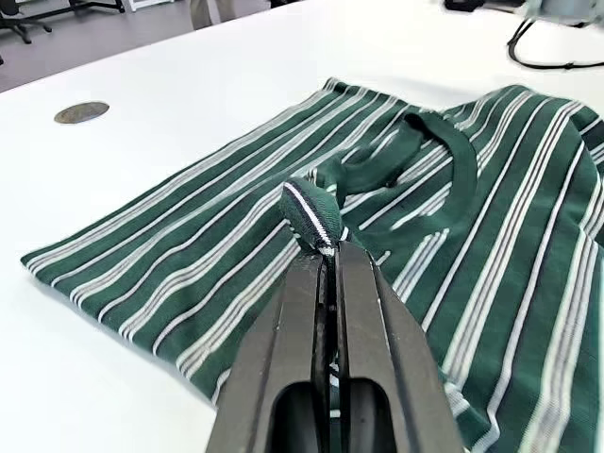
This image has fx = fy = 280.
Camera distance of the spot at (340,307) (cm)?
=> approximately 6.7 centimeters
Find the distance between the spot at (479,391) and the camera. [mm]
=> approximately 129 millimeters
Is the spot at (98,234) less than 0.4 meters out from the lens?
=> yep
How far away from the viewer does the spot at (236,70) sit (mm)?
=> approximately 413 millimeters
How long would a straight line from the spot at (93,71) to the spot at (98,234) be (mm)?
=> approximately 350 millimeters
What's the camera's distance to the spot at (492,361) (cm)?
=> approximately 13.6 centimeters
